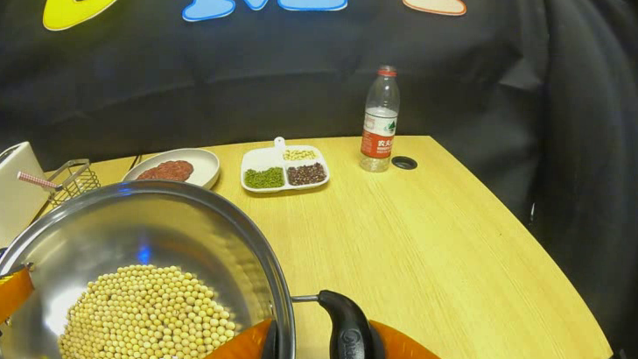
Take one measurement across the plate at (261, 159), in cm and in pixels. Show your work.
True span ≈ 16.8 cm
Opposite edges: (240, 168), (324, 160)
Apparent span = sqrt((324 - 240)^2 + (168 - 160)^2) = 84 px
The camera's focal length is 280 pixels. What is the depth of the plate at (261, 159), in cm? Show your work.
Depth = focal length * true span / apparent span = 280 * 16.8 / 84 = 56.0 cm
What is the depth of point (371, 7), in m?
0.469
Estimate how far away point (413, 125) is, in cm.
68.4
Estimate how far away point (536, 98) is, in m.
0.572
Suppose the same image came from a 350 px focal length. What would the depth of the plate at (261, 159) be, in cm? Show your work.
Depth = focal length * true span / apparent span = 350 * 16.8 / 84 = 70.0 cm
